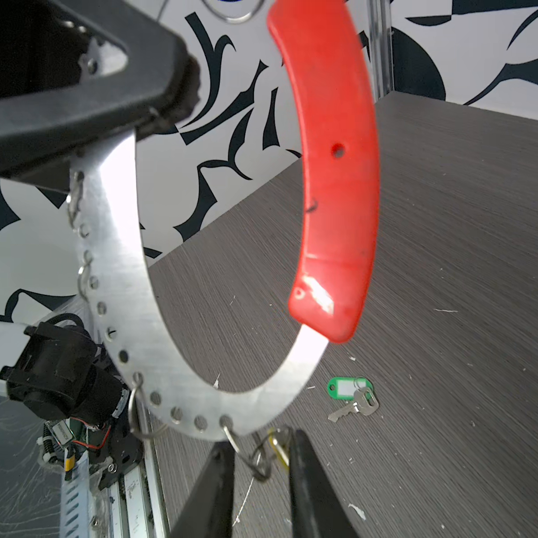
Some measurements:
Input: Should you shift left or right to be lined up with the green key seen at (346, 387)? Answer in a sentence.
Output: In this image, the green key seen at (346, 387) sits on the gripper's right.
Input: Would moving the gripper 98 millimetres in its pointing direction leave it still before the green key seen at (346, 387)? Return a boolean.
Output: true
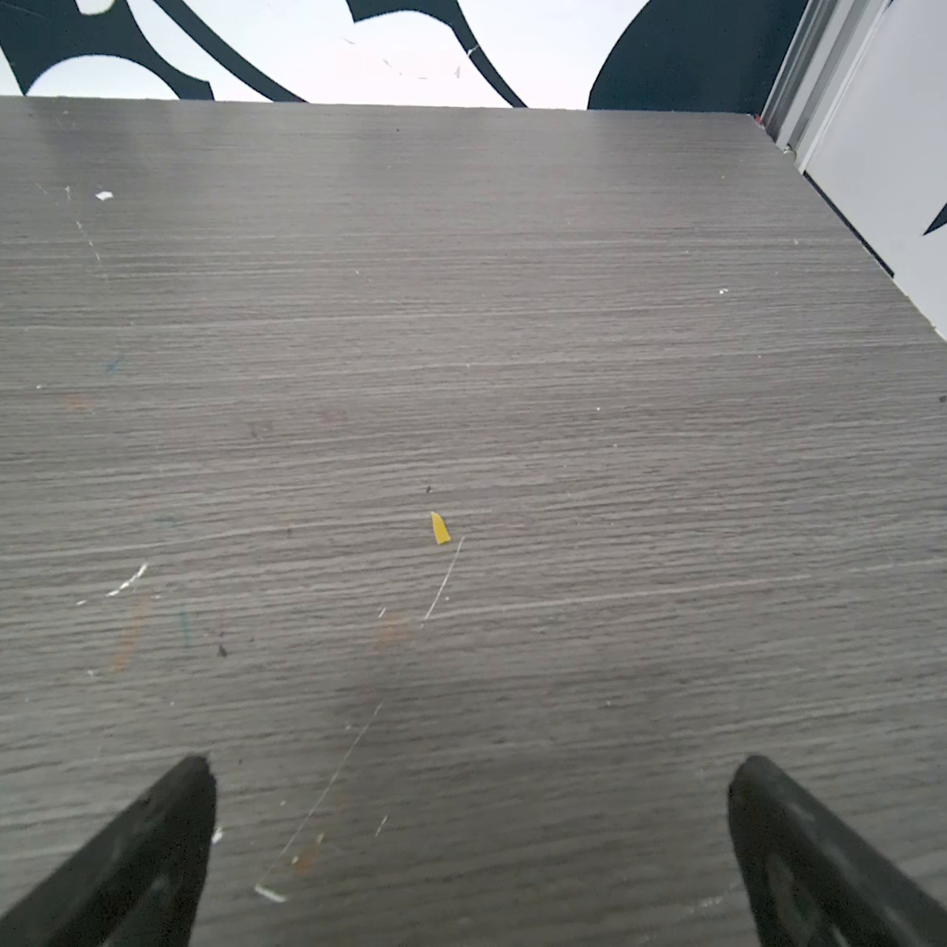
Input: Would moving the gripper 54 millimetres in its pointing direction leave it still before the tiny yellow chip seen at (441, 529)? Return a boolean.
Output: true
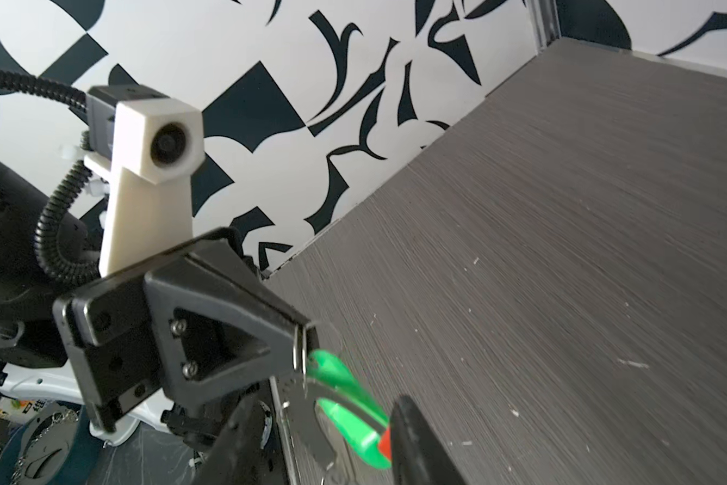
Input: Would moving the gripper 40 millimetres in its pointing direction leave it still before the green key seen at (347, 430)? Return a boolean.
Output: false
